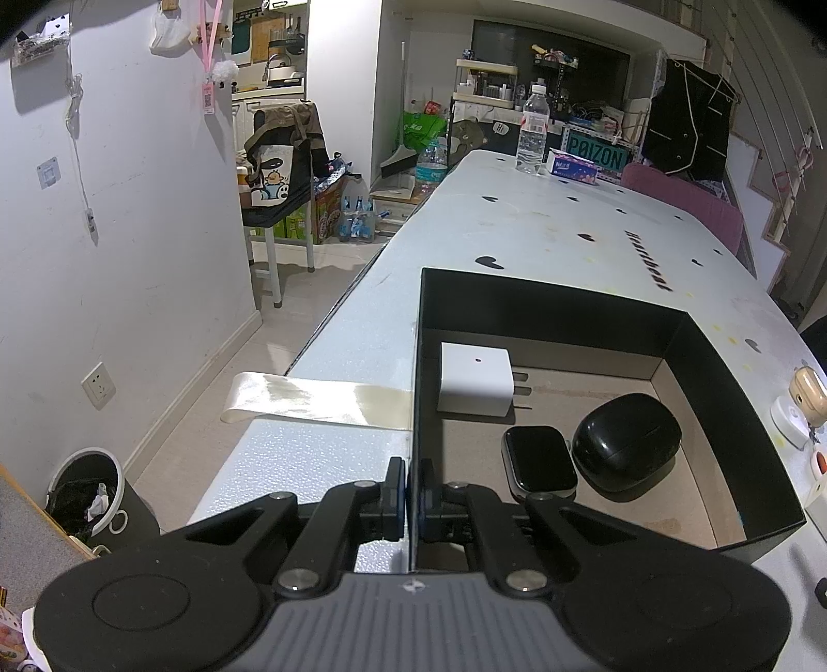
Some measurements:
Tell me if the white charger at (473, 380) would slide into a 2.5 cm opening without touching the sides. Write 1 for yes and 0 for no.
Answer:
0
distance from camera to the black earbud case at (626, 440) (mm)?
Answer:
182 mm
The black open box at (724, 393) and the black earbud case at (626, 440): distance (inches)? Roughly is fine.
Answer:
3 in
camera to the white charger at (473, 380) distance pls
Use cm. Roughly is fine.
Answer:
21 cm
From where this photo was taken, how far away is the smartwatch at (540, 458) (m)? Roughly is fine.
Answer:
0.19 m
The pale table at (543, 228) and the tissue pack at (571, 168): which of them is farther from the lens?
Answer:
the tissue pack
